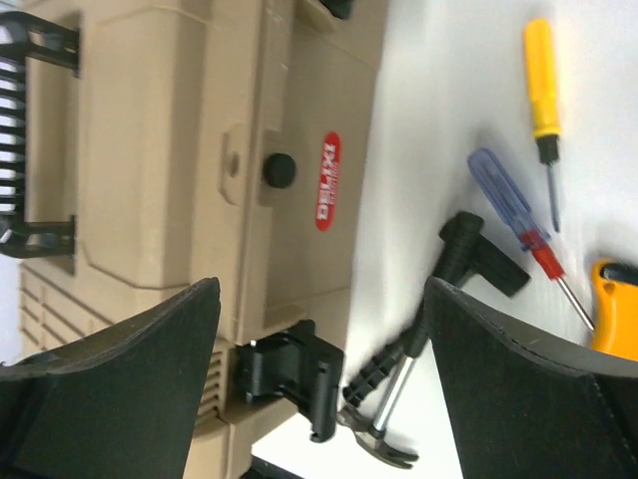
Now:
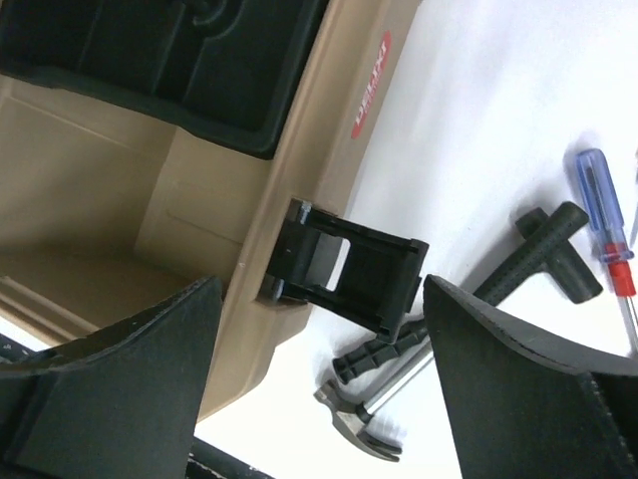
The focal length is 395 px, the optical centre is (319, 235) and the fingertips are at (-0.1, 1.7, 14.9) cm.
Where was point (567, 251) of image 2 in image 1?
[489, 249]
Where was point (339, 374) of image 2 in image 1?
[348, 400]
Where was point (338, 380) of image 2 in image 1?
[350, 405]
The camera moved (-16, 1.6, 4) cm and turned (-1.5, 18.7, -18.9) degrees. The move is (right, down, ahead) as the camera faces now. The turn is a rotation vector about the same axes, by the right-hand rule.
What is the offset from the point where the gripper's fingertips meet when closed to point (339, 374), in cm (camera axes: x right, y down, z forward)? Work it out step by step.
In image 1: (348, 400)
Lens distortion: small
Without the rotation = (348, 400) rotated by (1.5, -18.7, 18.9) degrees = (163, 375)
Shift in x = 163 - 339 = -176 px
Pixels from centre = 163 - 319 = -156 px
Depth = (focal length * move right - pixels from centre * move ahead) / shift = (395 * (-16) - (-156) * 4) / (-176) = (-6320 - (-624)) / (-176) = -5696 / (-176) = 32.4 cm
Right of the camera = (x - centre x) * depth / focal length = (339 - 319) * 32.4 / 395 = 1.6 cm
Down from the camera = (y - centre y) * depth / focal length = (374 - 235) * 32.4 / 395 = 11.4 cm
Offset = (right, down, depth) - fingertips = (1.6, 11.4, 32.4) - (-0.1, 1.7, 14.9) = (1.7, 9.7, 17.5) cm
Between the fingers? no
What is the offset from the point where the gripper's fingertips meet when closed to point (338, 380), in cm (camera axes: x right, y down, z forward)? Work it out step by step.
In image 1: (350, 405)
Lens distortion: small
Without the rotation = (350, 405) rotated by (1.5, -18.7, 18.9) degrees = (163, 380)
Shift in x = 163 - 338 = -175 px
Pixels from centre = 163 - 319 = -156 px
Depth = (focal length * move right - pixels from centre * move ahead) / shift = (395 * (-16) - (-156) * 4) / (-175) = (-6320 - (-624)) / (-175) = -5696 / (-175) = 32.5 cm
Right of the camera = (x - centre x) * depth / focal length = (338 - 319) * 32.5 / 395 = 1.6 cm
Down from the camera = (y - centre y) * depth / focal length = (380 - 235) * 32.5 / 395 = 11.9 cm
Offset = (right, down, depth) - fingertips = (1.6, 11.9, 32.5) - (-0.1, 1.7, 14.9) = (1.7, 10.2, 17.6) cm
Between the fingers? no
